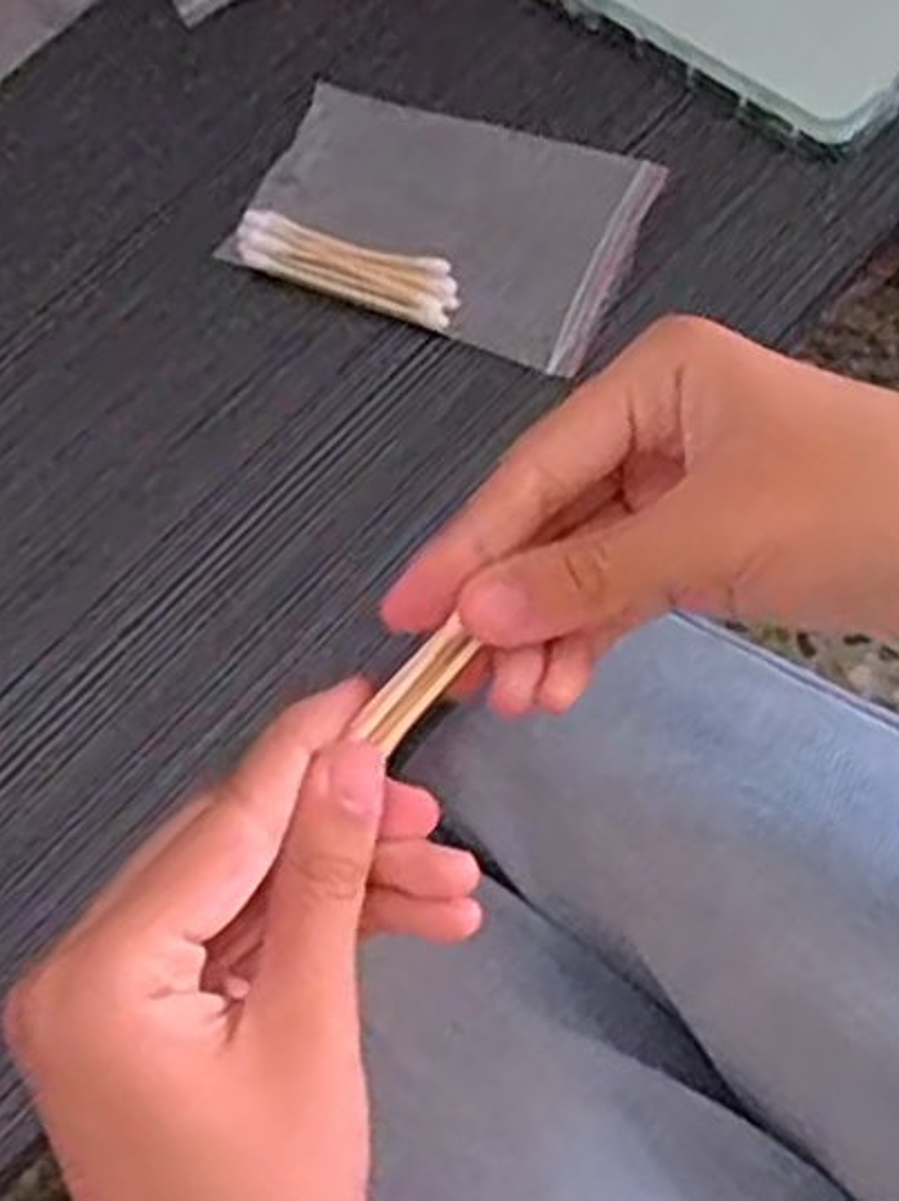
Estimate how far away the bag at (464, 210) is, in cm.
42.1
